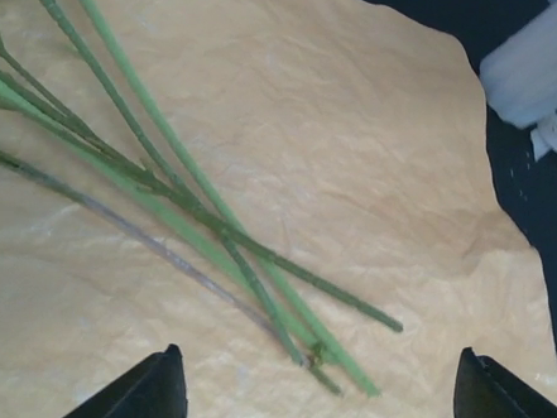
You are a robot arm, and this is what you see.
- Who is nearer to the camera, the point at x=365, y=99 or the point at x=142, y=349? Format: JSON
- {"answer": "point at x=142, y=349"}
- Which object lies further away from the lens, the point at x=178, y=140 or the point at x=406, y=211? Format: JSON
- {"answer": "point at x=406, y=211"}
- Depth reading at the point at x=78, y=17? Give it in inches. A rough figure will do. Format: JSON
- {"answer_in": 12}
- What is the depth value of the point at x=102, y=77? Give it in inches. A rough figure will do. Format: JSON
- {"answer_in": 11}
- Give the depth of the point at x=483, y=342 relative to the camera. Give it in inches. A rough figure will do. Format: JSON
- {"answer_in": 13}
